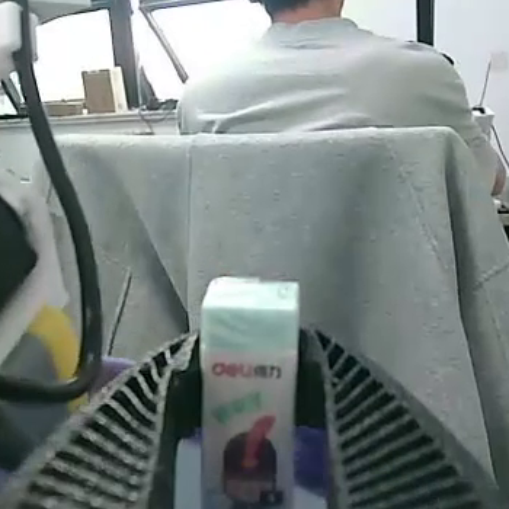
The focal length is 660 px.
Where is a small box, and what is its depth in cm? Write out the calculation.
Pixel: (252, 394)
Edges: (201, 401), (295, 401)
Apparent size = 295 - 201 = 94 px
True size ~ 1.8 cm
Depth = focal length * true size / apparent size = 660 * 1.8 / 94 = 12.6 cm
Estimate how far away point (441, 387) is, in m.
0.580
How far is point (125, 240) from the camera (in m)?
0.716
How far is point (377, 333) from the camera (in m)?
0.612
